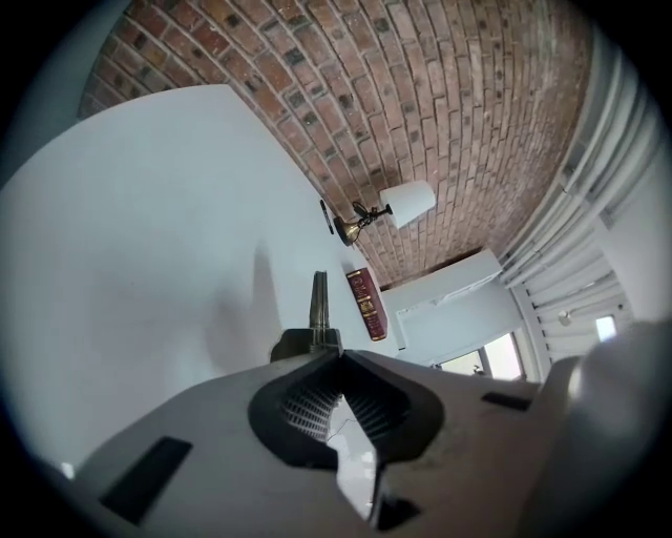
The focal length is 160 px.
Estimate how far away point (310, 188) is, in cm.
48.4
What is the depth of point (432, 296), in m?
1.348
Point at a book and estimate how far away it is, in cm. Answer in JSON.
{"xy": [366, 304], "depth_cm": 44.4}
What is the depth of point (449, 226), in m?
0.912
